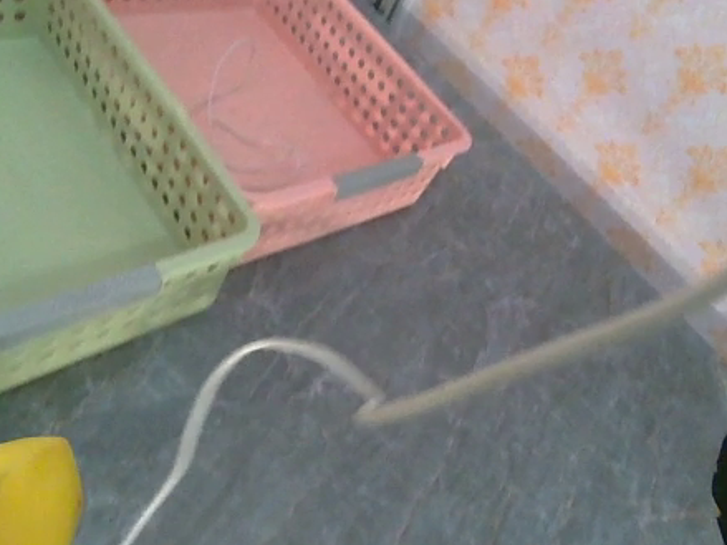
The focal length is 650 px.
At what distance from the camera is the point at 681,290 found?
64.0 centimetres

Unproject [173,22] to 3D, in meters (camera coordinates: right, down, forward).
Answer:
(-0.168, -0.221, 0.565)

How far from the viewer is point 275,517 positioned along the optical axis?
14.04 inches

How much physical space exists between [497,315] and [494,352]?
3.6 cm

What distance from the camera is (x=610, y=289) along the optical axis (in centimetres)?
58.4

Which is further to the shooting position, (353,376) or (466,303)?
(466,303)

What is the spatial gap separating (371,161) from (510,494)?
11.26 inches

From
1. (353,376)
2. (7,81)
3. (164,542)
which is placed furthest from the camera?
(7,81)

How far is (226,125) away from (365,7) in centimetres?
30.7

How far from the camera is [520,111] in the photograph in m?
0.717

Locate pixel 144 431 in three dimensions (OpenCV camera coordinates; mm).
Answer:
(-116, 84, 357)

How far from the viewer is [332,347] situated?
0.434m

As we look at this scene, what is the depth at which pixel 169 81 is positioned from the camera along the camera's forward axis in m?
0.519

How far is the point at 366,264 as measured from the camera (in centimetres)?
48.9

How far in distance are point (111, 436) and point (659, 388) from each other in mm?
416

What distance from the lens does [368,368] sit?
0.435 m

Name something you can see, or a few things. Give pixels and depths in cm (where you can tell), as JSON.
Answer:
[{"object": "white cable", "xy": [305, 350]}, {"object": "pink basket", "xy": [403, 101], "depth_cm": 52.7}, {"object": "thin pale wire", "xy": [211, 96]}]

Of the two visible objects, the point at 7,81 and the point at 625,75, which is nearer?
the point at 7,81
